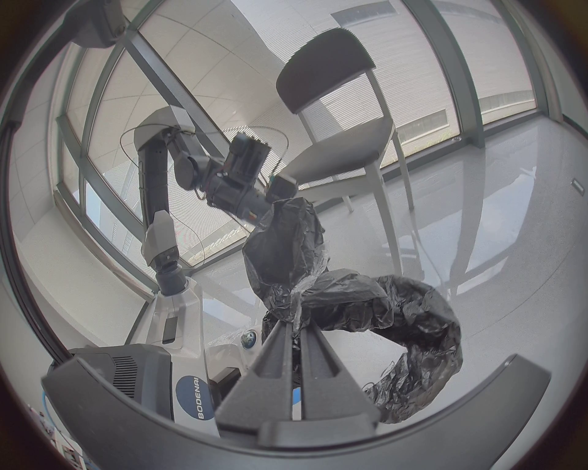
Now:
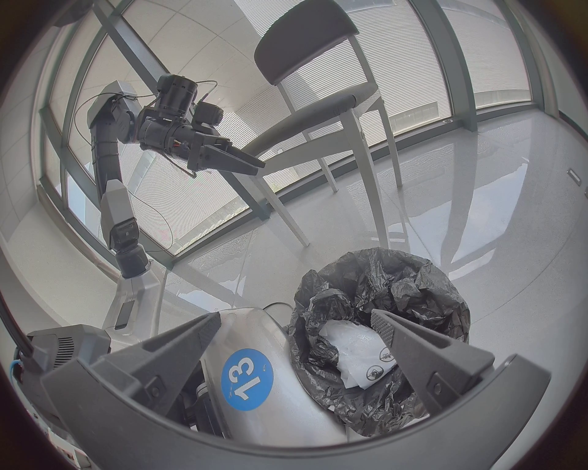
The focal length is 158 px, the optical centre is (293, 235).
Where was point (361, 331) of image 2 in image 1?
[376, 340]
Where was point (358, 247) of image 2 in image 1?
[373, 266]
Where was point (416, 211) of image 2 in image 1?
[426, 232]
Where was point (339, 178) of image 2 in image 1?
[355, 198]
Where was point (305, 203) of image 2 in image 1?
[322, 222]
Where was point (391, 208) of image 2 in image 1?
[403, 229]
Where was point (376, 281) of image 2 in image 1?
[391, 304]
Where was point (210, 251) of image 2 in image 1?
[229, 264]
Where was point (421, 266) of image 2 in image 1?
[426, 291]
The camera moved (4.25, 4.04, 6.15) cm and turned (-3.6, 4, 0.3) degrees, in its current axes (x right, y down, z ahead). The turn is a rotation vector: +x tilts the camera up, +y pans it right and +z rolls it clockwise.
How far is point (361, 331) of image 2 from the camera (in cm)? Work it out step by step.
Match in image 1: (376, 340)
Lens distortion: too large to triangulate
Depth by eye ≈ 19.7 cm
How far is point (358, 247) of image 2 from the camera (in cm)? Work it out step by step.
Match in image 1: (373, 266)
Lens distortion: too large to triangulate
Depth by eye ≈ 52.9 cm
